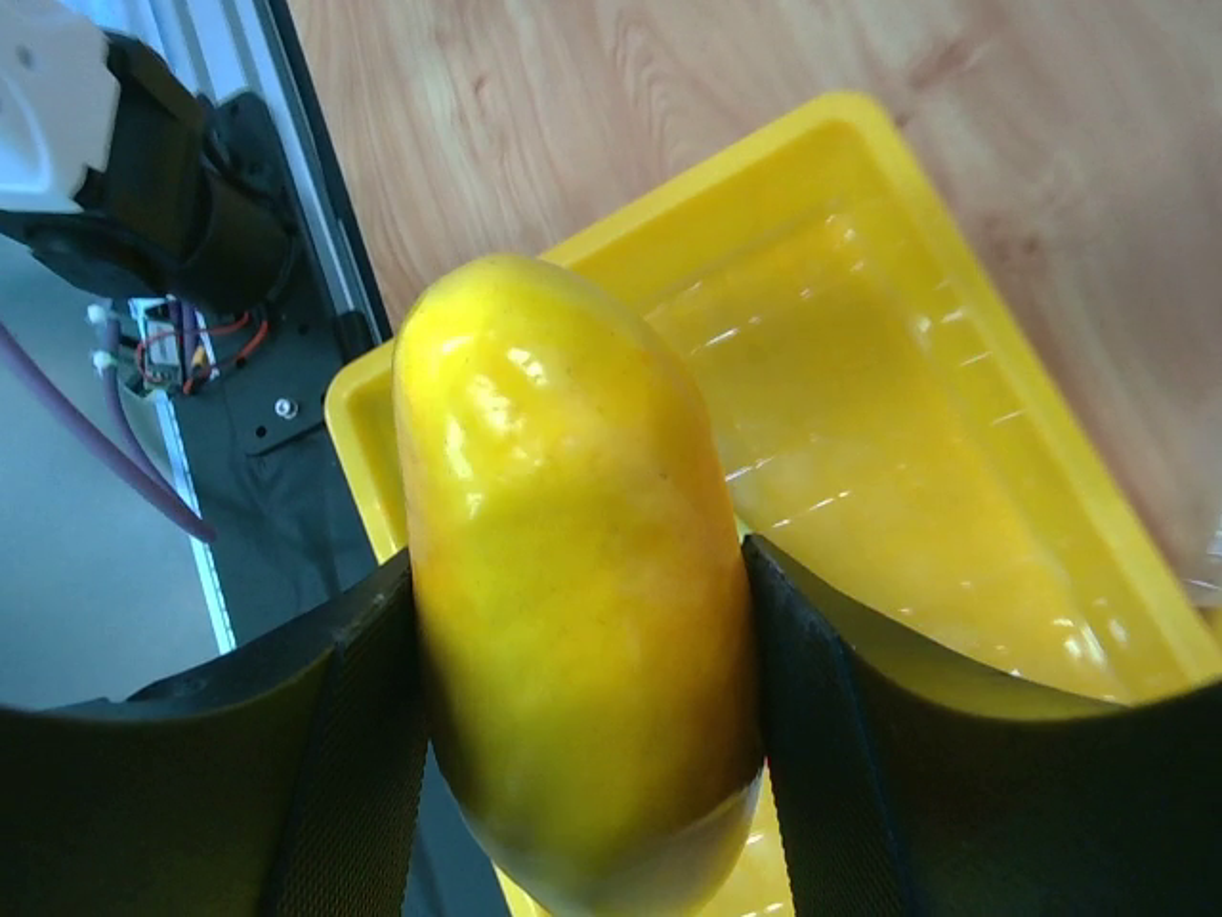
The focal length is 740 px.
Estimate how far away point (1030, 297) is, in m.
0.30
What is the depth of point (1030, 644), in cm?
28.2
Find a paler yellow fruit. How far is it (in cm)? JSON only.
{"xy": [583, 597], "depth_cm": 9.9}
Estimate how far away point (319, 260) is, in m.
0.39
